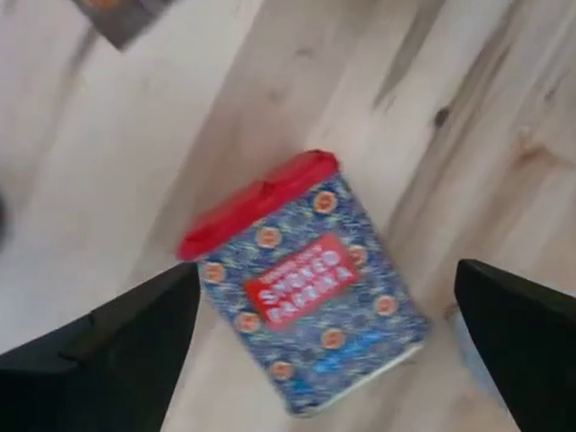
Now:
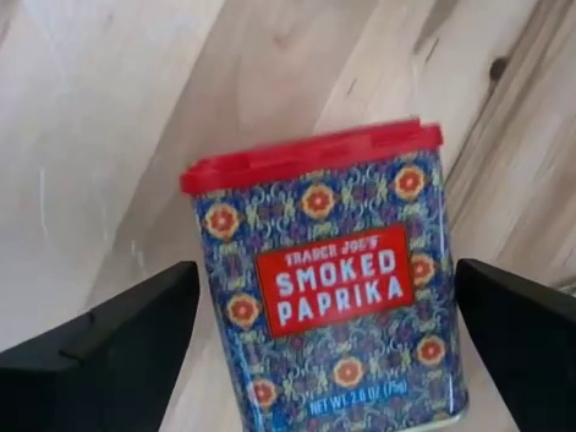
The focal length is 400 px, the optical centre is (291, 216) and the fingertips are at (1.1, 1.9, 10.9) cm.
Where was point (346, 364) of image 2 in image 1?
[330, 333]
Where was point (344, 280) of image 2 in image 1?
[306, 280]
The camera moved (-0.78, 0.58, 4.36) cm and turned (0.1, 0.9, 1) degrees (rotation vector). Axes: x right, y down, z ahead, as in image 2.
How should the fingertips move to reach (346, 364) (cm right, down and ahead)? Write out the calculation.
Same point in image 1: (330, 333)
Lens distortion: small
With the camera's turn undone = (330, 333) rotated by (-0.1, -0.9, -1) degrees = (326, 333)
Parallax in y = 333 - 364 = -31 px
Pixels from centre = 333 - 216 = 117 px
Depth = (focal length · move down - pixels from centre · move ahead) / parallax = (400 · 0.58 - 117 · 4.36) / (-31) = (232 - 510.12) / (-31) = -278.12 / (-31) = 9.0 cm
Right of the camera = (x - centre x) · depth / focal length = (346 - 291) · 9.0 / 400 = 1.2 cm
Down from the camera = (y - centre y) · depth / focal length = (364 - 216) · 9.0 / 400 = 3.3 cm
From the fingertips = (right, down, depth) - fingertips = (1.2, 3.3, 9.0) - (1.1, 1.9, 10.9) = (0.1, 1.4, -1.9) cm
Would closing now pinch that exact spot? yes
